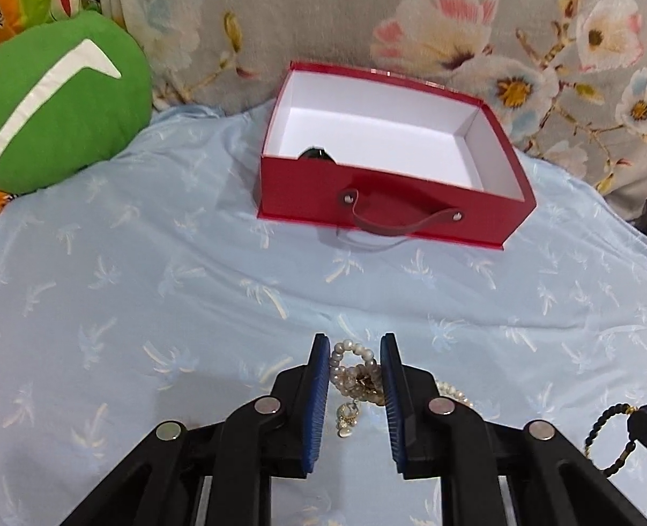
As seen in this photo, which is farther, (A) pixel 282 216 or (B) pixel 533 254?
(B) pixel 533 254

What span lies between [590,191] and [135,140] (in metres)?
0.879

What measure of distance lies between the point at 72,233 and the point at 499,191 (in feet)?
1.869

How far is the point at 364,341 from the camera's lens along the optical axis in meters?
0.282

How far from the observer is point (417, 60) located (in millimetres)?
432

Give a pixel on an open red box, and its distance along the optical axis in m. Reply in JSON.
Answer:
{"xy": [386, 199], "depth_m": 0.344}

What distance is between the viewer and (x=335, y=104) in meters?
0.496

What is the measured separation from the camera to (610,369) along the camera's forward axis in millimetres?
281

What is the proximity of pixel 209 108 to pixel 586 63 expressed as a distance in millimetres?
676

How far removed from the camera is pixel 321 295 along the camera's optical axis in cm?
31.1

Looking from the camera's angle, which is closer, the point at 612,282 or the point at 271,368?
the point at 271,368

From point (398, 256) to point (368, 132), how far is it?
0.239m

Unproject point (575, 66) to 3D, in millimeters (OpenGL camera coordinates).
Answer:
(421, 338, -364)

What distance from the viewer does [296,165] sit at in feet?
1.028

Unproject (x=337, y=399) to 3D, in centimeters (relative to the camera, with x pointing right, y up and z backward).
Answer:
(0.9, -10.7, -24.2)

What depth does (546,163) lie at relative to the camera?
0.552 metres

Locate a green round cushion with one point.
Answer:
[54, 102]

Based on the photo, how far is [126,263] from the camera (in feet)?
0.981

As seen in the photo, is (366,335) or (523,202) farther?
(523,202)
